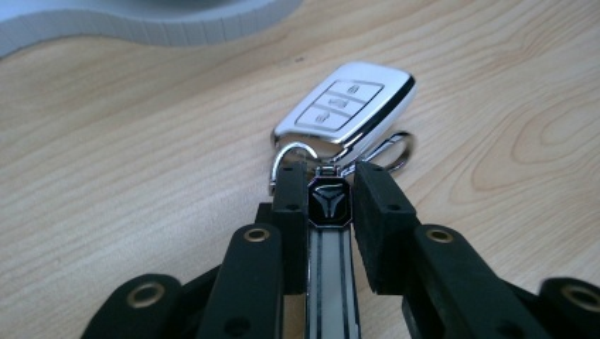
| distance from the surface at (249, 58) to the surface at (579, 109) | 187 mm. |
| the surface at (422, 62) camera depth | 181 mm. |
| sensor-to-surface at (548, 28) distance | 203 mm. |
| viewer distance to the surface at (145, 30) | 166 mm. |
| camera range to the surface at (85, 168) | 136 mm. |
